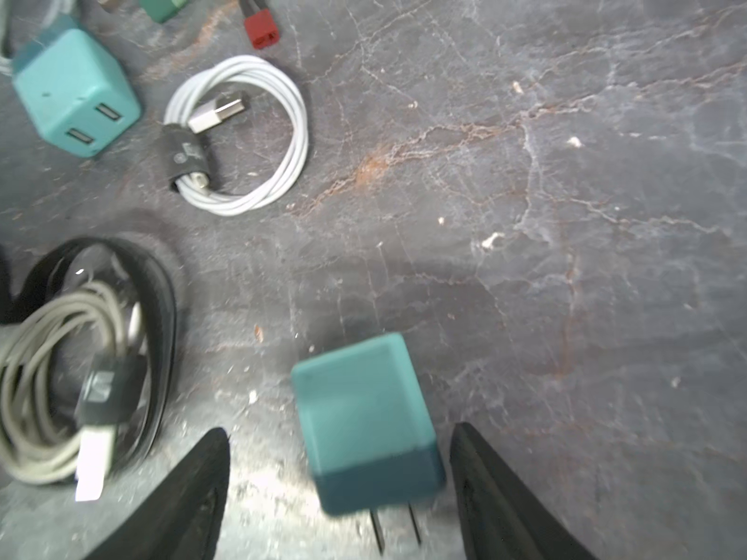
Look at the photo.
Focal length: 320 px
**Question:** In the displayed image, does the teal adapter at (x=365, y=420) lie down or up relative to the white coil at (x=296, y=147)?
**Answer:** Down

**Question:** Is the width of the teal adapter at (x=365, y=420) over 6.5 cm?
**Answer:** No

